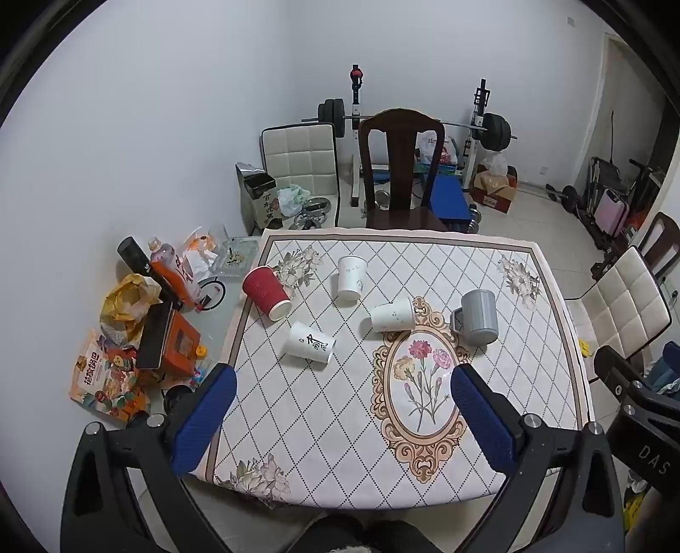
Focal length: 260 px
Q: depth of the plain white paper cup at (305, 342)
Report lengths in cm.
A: 49.2 cm.
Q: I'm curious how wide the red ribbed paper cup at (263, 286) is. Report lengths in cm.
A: 7.4 cm.
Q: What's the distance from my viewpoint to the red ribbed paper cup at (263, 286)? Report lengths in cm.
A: 56.5 cm.
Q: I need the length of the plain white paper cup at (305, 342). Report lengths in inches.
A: 3.5 in.
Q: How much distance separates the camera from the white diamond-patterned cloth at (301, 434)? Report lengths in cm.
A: 43.8 cm.
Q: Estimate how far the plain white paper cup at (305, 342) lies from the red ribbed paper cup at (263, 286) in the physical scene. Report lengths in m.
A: 0.168 m.
